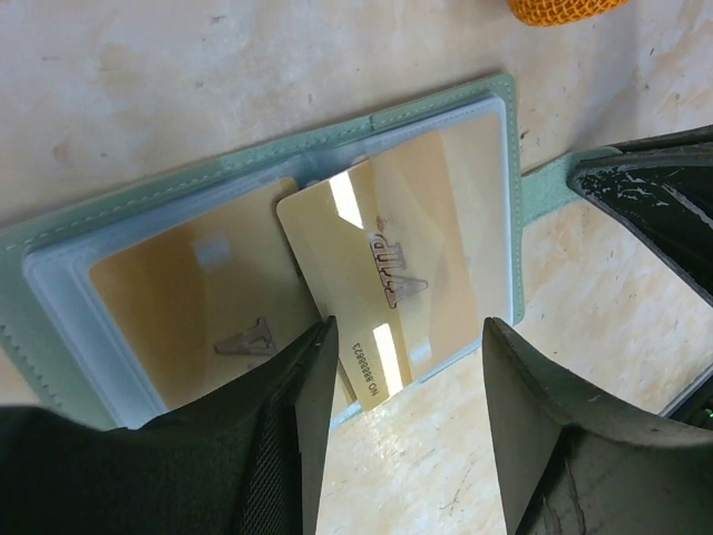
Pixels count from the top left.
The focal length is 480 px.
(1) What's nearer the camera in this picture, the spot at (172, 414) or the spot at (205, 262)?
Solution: the spot at (172, 414)
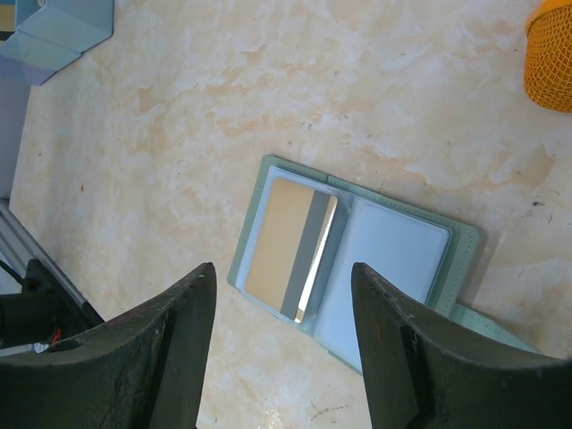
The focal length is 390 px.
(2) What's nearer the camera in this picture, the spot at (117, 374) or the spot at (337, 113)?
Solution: the spot at (117, 374)
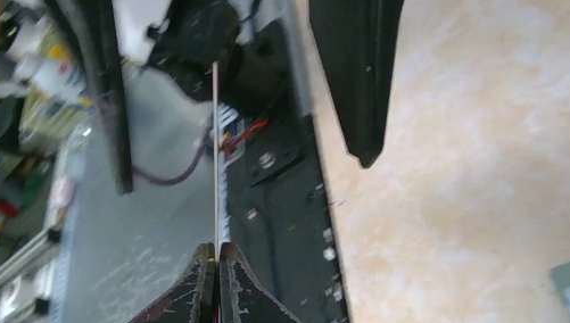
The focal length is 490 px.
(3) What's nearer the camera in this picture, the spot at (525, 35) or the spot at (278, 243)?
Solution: the spot at (525, 35)
